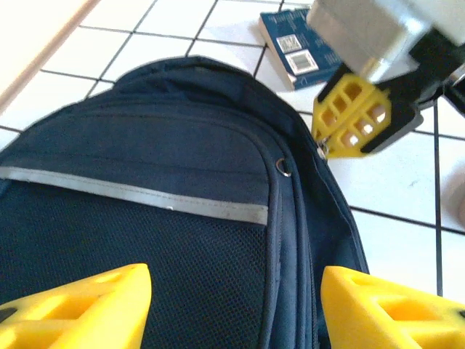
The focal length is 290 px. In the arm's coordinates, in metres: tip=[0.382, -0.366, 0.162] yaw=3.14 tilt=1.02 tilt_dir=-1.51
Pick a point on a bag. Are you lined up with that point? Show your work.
Bag: pixel (183, 171)
Where the gripper would land if lowered straight down: (246, 304)
Offset right in the picture ~ -0.039 m
Offset up in the picture ~ 0.081 m
Picture right, in the arm's axes = (cos(yaw), sin(yaw)) = (cos(3.14), sin(3.14)) = (-1.000, 0.002)
Picture up, in the arm's axes = (-sin(yaw), cos(yaw)) = (-0.002, -1.000)
Move = offset right * picture right + offset up * picture up = -0.039 * (-1.000, 0.002) + 0.081 * (-0.002, -1.000) = (0.039, -0.081) m
Target = tip + move = (0.382, -0.366) + (0.039, -0.081) = (0.421, -0.447) m
Distance to move = sqrt(0.039**2 + (-0.081)**2) = 0.090 m
Lined up (within 0.02 m)? 0.090 >= 0.02, so no
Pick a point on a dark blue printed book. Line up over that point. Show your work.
Dark blue printed book: pixel (309, 61)
Where the gripper would land if lowered straight down: (246, 304)
Offset right in the picture ~ 0.077 m
Offset up in the picture ~ 0.274 m
Picture right, in the arm's axes = (cos(yaw), sin(yaw)) = (cos(3.14), sin(3.14)) = (-1.000, 0.002)
Picture up, in the arm's axes = (-sin(yaw), cos(yaw)) = (-0.002, -1.000)
Move = offset right * picture right + offset up * picture up = 0.077 * (-1.000, 0.002) + 0.274 * (-0.002, -1.000) = (-0.078, -0.274) m
Target = tip + move = (0.382, -0.366) + (-0.078, -0.274) = (0.304, -0.640) m
Distance to move = sqrt((-0.078)**2 + (-0.274)**2) = 0.285 m
Lined up before moving (within 0.02 m)? 0.285 >= 0.02, so no
